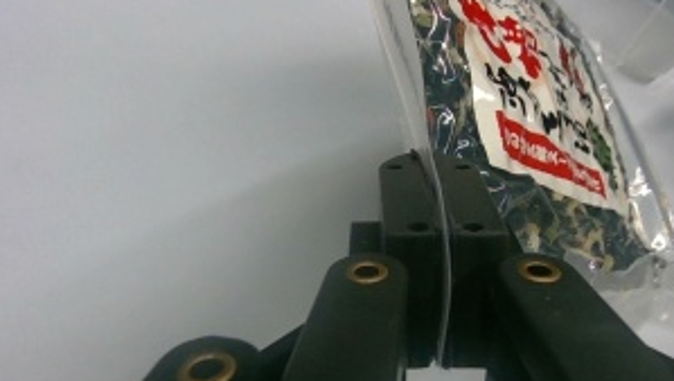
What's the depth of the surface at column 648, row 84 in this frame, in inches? 14.5 in
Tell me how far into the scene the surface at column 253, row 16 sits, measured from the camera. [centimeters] 29.5 cm
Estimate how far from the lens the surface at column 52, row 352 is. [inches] 6.1 in
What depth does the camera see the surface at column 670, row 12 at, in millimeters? 363 mm
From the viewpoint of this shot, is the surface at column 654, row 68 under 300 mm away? No
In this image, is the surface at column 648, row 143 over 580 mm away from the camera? No
